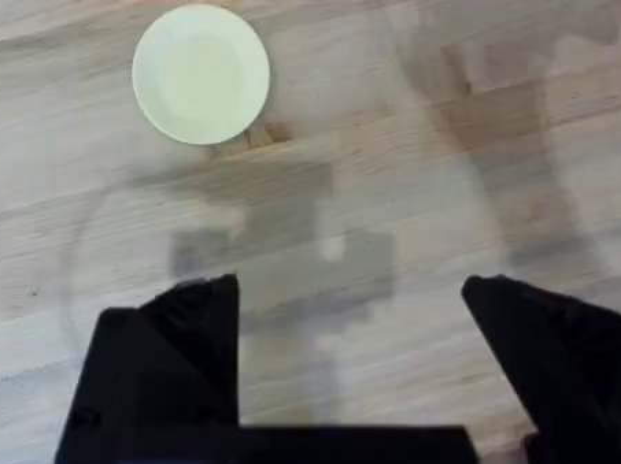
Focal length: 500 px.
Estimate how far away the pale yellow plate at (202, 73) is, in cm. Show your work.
Actual size ≈ 11.7 cm
Edge pixels: (132, 75), (270, 75)
Apparent size = 270 − 132 = 138 px
Depth = focal length × actual size ÷ apparent size = 500 × 11.7 ÷ 138 = 42.4 cm
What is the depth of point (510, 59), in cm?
43.7
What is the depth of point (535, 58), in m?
0.44
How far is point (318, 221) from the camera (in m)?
0.44
